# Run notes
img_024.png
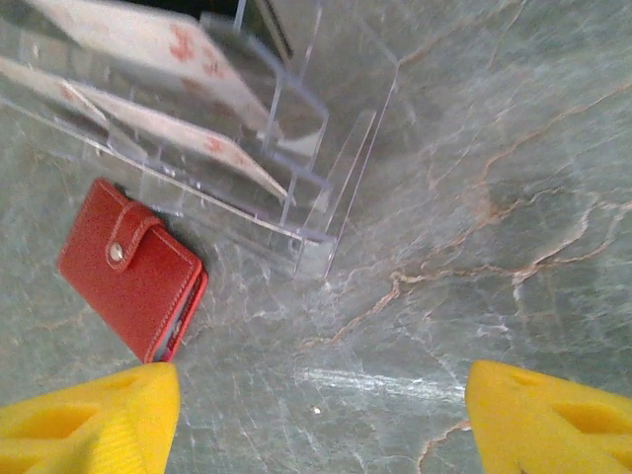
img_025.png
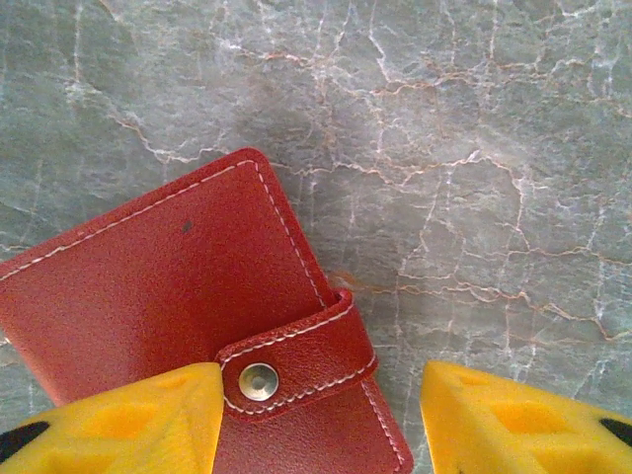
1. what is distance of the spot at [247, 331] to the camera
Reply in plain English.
9.5 cm from the camera.
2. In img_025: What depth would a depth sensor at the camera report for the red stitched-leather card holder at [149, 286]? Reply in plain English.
About 9.1 cm.
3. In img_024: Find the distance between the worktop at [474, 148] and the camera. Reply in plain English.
15.2 cm.
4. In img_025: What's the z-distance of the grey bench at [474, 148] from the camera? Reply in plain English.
I'd estimate 10.4 cm.
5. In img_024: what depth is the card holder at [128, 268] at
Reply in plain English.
Looks like 22.9 cm.
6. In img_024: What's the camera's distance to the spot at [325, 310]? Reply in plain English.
It's about 18.7 cm away.
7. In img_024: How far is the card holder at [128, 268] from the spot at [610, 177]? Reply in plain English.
23.9 cm or so.
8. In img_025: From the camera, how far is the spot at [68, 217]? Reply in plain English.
Roughly 10.2 cm from the viewpoint.
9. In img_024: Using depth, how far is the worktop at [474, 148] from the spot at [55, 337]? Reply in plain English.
They're about 32.5 cm apart.
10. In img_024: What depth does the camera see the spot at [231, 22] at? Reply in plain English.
I'd say 8.5 cm.
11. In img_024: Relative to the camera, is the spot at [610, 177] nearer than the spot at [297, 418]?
yes
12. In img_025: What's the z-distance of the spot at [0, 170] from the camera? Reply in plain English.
Maybe 9.8 cm.
